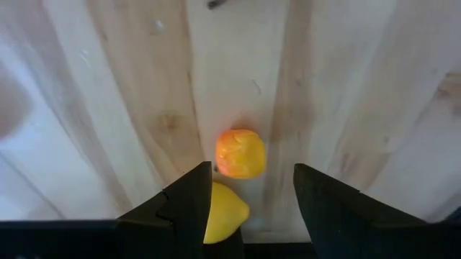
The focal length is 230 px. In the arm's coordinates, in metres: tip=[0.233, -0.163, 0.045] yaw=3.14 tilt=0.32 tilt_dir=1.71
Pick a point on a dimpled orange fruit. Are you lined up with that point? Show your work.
Dimpled orange fruit: at (240, 152)
Going straight down, the gripper lands at: (248, 133)
Gap right in the image ≈ -0.005 m
Gap up in the image ≈ -0.007 m
Image right, in the arm's axes = (cos(yaw), sin(yaw)) = (cos(3.14), sin(3.14)) = (-1.000, 0.002)
Image up, in the arm's axes = (-sin(yaw), cos(yaw)) = (-0.002, -1.000)
Move = gap right × image right + gap up × image up = -0.005 × (-1.000, 0.002) + (-0.007) × (-0.002, -1.000) = (0.005, 0.007) m
Goal = tip + move = (0.233, -0.163) + (0.005, 0.007) = (0.238, -0.156) m
Length of the move = √(0.005² + 0.007²) = 0.009 m
Lined up (within 0.02 m)? 0.009 < 0.02, so yes
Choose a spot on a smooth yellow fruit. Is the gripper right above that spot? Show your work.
Smooth yellow fruit: at (225, 213)
Going straight down, the gripper lands at: (248, 133)
Gap right in the image ≈ -0.015 m
Gap up in the image ≈ -0.066 m
Image right, in the arm's axes = (cos(yaw), sin(yaw)) = (cos(3.14), sin(3.14)) = (-1.000, 0.002)
Image up, in the arm's axes = (-sin(yaw), cos(yaw)) = (-0.002, -1.000)
Move = gap right × image right + gap up × image up = -0.015 × (-1.000, 0.002) + (-0.066) × (-0.002, -1.000) = (0.015, 0.066) m
Goal = tip + move = (0.233, -0.163) + (0.015, 0.066) = (0.248, -0.097) m
Length of the move = √(0.015² + 0.066²) = 0.068 m
Lined up (within 0.02 m)? 0.068 ≥ 0.02, so no
